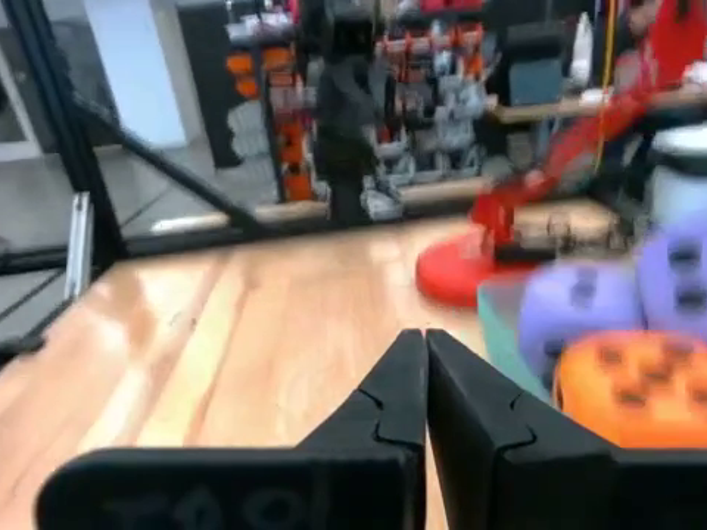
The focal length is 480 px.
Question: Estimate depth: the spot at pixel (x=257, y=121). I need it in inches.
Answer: 96.4in, roughly.

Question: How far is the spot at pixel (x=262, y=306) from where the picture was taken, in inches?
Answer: Depth: 20.6in.

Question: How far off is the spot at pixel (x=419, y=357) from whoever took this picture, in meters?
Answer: Approximately 0.088m.

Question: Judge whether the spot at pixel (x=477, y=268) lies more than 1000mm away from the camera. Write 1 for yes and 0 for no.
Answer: 0

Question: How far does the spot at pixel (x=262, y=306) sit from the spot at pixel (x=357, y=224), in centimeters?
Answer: My estimate is 23.4cm.

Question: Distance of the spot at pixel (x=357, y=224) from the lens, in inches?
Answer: Around 27.7in.

